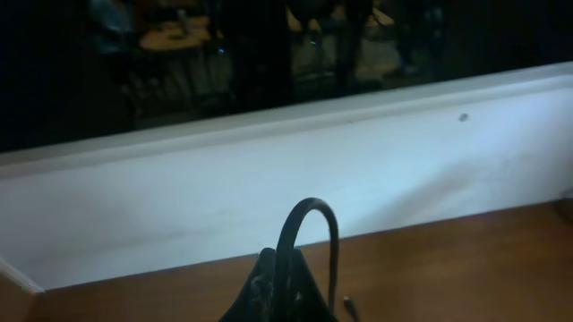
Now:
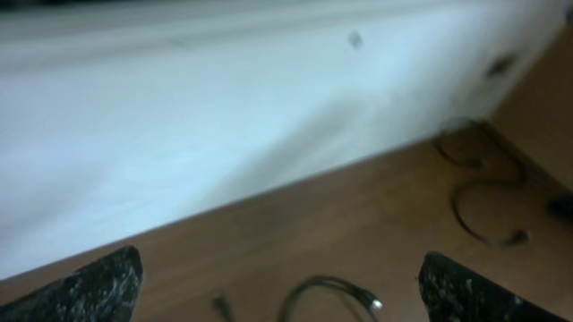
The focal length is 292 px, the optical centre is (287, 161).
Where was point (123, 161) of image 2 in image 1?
[302, 189]
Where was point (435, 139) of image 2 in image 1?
[556, 204]
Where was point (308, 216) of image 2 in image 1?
[423, 255]
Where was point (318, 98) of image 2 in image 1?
[435, 158]
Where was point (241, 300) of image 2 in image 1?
[366, 307]
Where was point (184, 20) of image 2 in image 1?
[357, 109]
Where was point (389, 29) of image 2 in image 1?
[493, 110]
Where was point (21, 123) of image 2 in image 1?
[265, 161]
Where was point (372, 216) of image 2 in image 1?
[484, 264]
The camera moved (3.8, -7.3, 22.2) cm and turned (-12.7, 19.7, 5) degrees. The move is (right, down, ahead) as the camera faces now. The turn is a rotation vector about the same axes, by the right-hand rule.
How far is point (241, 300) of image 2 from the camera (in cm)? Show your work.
Same point in image 1: (366, 307)
Lens distortion: small
Corrected for the turn = (366, 307) rotated by (12.7, -19.7, -5) degrees = (270, 227)
Disparity in y = 227 - 300 = -73 px
Pixels from centre = 227 - 161 = 66 px
Depth = (focal length * move down - pixels from centre * move ahead) / disparity = (292 * (-7.3) - 66 * 22.2) / (-73) = (-2131.6 - 1465.2) / (-73) = -3596.8 / (-73) = 49.3 cm
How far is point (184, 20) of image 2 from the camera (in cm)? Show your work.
Same point in image 1: (357, 109)
Lens distortion: small
Corrected for the turn = (357, 109) rotated by (12.7, -19.7, -5) degrees = (248, 38)
Disparity in x = 248 - 184 = 64 px
Pixels from centre = 248 - 287 = -39 px
Depth = (focal length * move right - pixels from centre * move ahead) / disparity = (292 * 3.8 - (-39) * 22.2) / 64 = (1109.6 - (-865.8)) / 64 = 1975.4 / 64 = 30.9 cm
